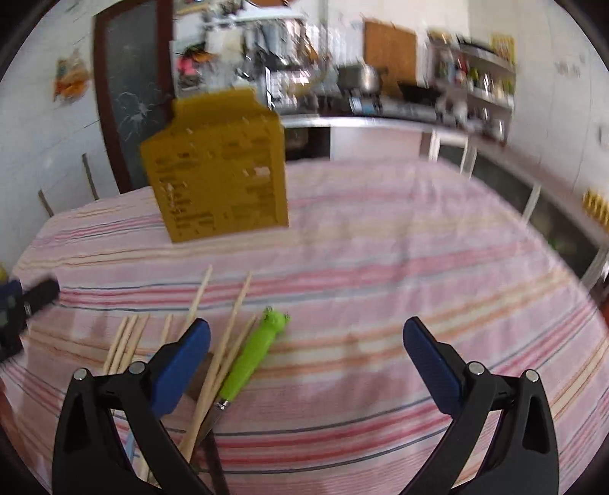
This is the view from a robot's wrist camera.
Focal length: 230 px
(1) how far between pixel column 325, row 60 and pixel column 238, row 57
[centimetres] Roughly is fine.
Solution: about 53 cm
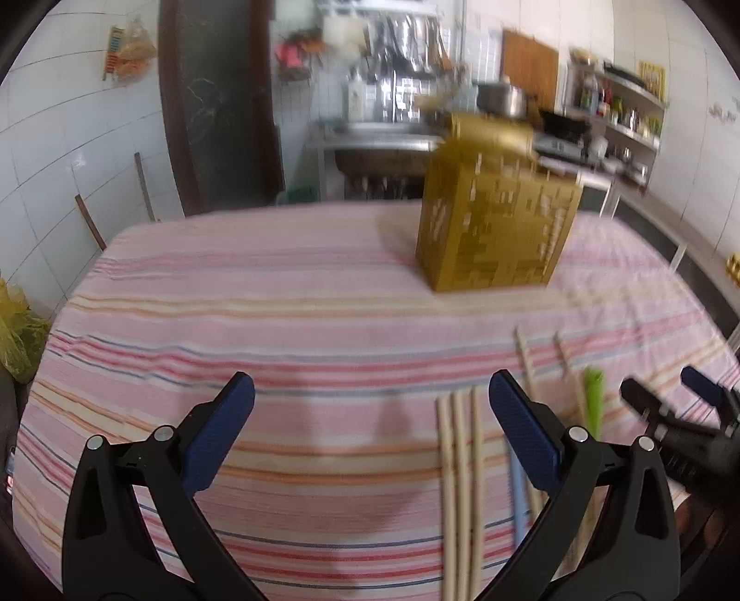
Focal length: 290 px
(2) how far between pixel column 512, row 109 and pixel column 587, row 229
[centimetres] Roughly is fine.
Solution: about 88 cm
